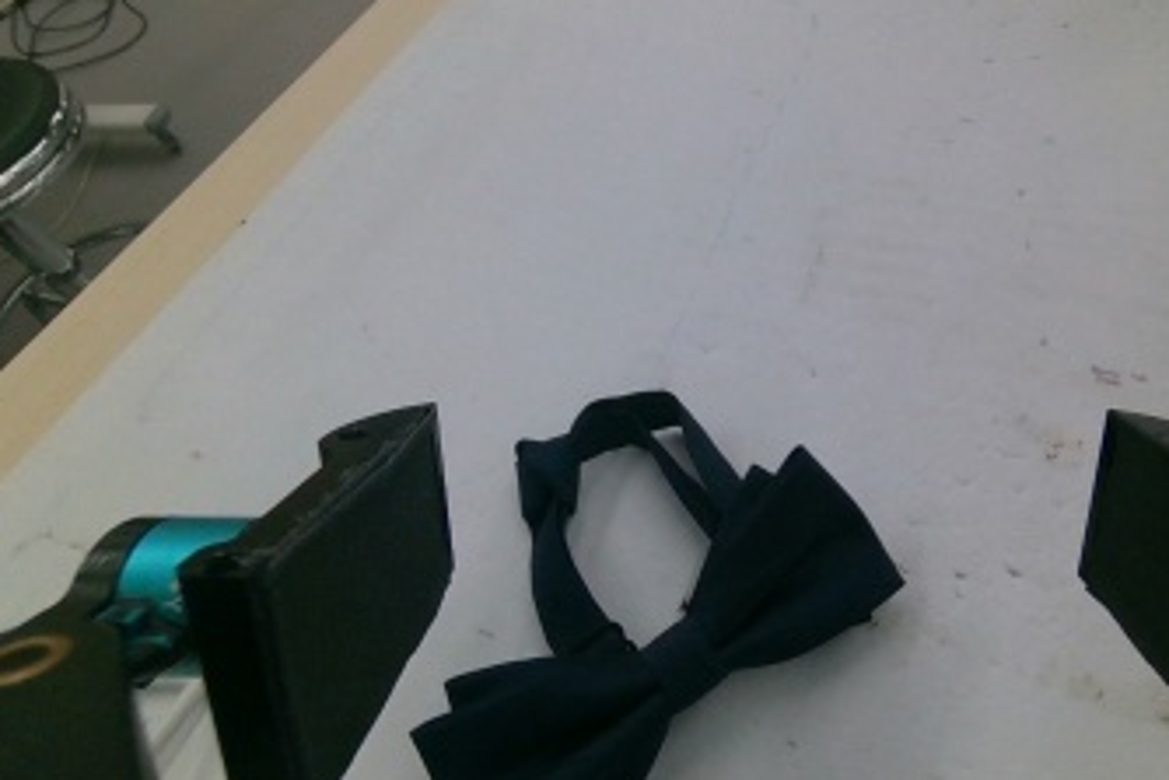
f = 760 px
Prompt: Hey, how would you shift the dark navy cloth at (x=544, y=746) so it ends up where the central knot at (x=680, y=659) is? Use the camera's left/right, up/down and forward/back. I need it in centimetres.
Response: right by 3.1cm; up by 1.8cm; forward by 0.6cm

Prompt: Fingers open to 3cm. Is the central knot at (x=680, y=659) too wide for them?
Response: no

